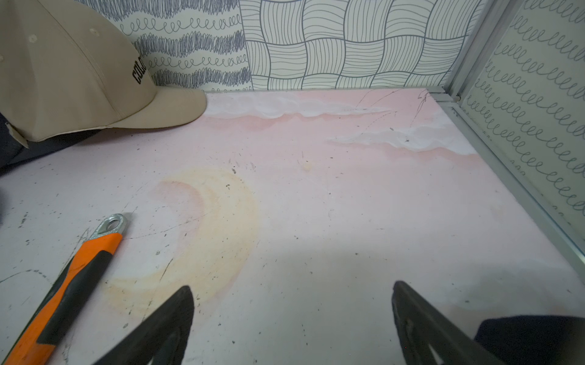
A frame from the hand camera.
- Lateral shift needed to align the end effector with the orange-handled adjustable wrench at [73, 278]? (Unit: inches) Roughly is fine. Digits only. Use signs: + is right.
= -7
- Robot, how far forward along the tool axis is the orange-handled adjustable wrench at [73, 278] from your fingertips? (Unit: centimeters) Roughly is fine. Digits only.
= 5
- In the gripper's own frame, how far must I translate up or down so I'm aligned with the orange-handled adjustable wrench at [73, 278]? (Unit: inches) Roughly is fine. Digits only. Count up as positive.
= -2
